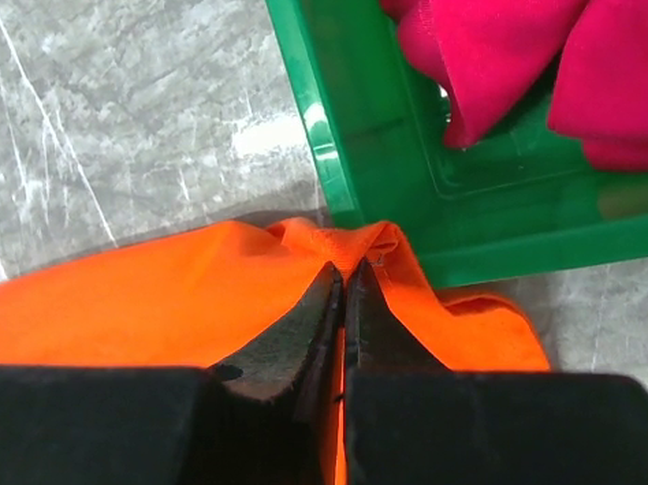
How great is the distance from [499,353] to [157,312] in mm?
174

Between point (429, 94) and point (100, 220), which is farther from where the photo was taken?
point (100, 220)

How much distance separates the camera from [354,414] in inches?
1.29

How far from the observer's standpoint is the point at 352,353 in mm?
87

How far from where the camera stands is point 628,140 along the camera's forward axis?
0.14 metres

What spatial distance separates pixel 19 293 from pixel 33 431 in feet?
1.18

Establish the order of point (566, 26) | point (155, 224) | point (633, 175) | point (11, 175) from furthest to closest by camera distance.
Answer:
point (11, 175) > point (155, 224) > point (633, 175) > point (566, 26)

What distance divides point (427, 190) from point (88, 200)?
203 millimetres

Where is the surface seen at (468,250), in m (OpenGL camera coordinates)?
(0.041, -0.002, -0.151)

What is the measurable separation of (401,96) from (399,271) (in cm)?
7.0

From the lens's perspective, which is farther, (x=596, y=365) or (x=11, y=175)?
(x=11, y=175)

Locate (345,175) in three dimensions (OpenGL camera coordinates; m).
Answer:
(0.006, 0.020, -0.160)

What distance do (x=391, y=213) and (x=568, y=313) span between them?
0.09m

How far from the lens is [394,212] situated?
177mm

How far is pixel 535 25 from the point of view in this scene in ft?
0.45

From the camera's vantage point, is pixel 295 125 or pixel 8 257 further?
pixel 8 257

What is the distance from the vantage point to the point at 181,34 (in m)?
0.25

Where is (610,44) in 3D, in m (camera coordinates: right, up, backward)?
(0.073, 0.050, -0.128)

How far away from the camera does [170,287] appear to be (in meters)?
0.28

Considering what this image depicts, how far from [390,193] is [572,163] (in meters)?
0.07

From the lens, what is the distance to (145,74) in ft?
0.86

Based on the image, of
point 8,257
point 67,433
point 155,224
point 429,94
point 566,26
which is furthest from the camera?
point 8,257

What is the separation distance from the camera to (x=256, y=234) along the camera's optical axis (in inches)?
9.71
